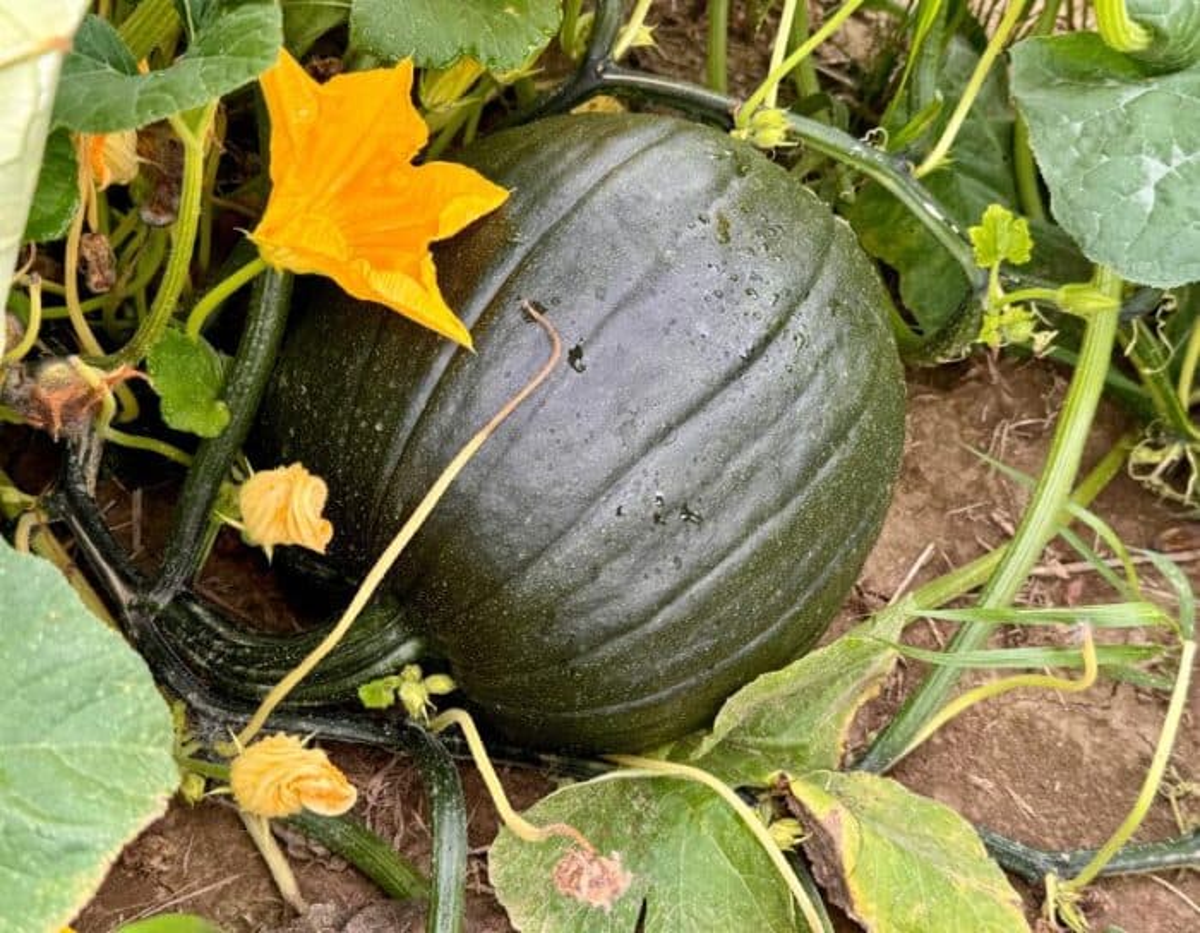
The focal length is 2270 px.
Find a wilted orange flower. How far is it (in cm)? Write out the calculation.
Location: (364, 189)
Opposite edges: (282, 52), (463, 343)
Apparent size = sqrt((463 - 282)^2 + (343 - 52)^2) = 343 px
Real size ≈ 14.7 cm
Distance = focal length * real size / apparent size = 2270 * 14.7 / 343 = 97.3 cm
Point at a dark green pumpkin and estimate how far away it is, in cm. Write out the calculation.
Location: (621, 439)
Opposite edges: (477, 707), (755, 151)
Apparent size = sqrt((755 - 477)^2 + (707 - 151)^2) = 622 px
Real size ≈ 28.4 cm
Distance = focal length * real size / apparent size = 2270 * 28.4 / 622 = 103.6 cm
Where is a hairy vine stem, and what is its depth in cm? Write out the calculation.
Location: (1026, 534)
Opposite edges: (885, 770), (1122, 283)
Apparent size = sqrt((1122 - 885)^2 + (770 - 283)^2) = 542 px
Real size ≈ 27.5 cm
Distance = focal length * real size / apparent size = 2270 * 27.5 / 542 = 115.2 cm
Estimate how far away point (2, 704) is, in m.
0.81
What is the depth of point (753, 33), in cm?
138.8
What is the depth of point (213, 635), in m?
1.07
